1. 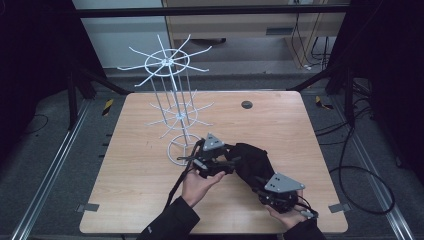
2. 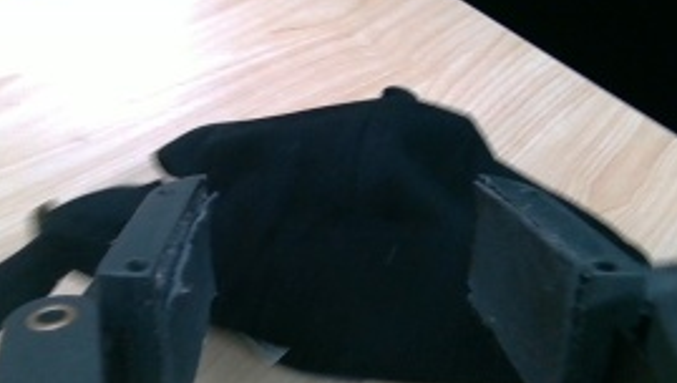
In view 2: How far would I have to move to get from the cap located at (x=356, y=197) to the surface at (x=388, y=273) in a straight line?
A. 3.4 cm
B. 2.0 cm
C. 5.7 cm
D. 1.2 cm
A
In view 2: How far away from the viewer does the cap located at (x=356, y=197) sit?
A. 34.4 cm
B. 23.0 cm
B
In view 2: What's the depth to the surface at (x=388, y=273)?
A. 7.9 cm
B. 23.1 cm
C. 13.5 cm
B
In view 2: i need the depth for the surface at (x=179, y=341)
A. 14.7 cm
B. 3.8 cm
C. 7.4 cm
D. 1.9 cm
C
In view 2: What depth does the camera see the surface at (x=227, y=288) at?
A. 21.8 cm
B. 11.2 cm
A
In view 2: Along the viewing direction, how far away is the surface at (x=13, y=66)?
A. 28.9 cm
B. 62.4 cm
A
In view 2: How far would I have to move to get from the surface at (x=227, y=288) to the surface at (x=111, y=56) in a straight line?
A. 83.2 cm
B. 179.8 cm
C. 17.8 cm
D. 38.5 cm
C
